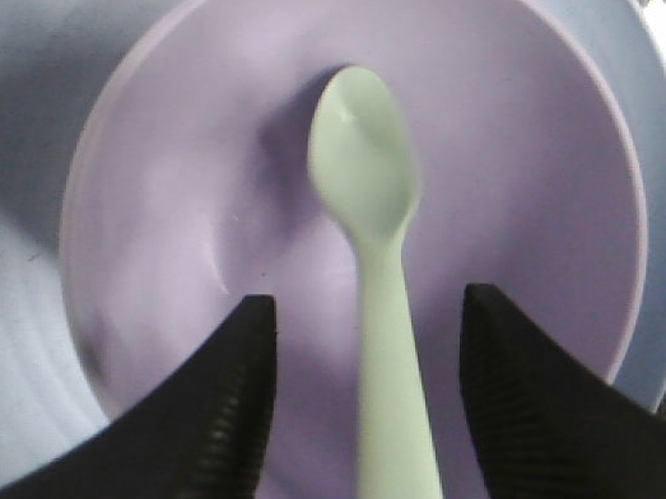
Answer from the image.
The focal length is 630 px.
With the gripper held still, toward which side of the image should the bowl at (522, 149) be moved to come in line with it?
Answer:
left
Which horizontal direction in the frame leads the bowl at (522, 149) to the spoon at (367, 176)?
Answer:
left
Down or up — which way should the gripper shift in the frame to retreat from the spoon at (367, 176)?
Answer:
down
